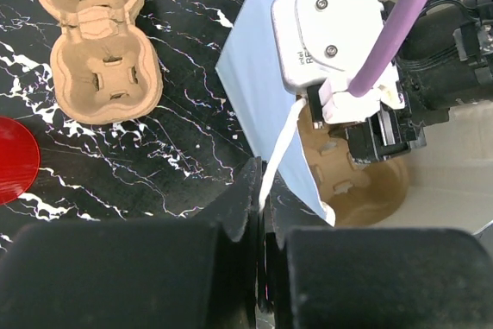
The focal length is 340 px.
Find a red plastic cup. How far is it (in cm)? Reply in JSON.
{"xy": [15, 151], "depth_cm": 36.1}
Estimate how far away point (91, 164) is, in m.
0.413
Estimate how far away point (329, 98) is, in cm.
13.6
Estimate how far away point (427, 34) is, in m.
0.181
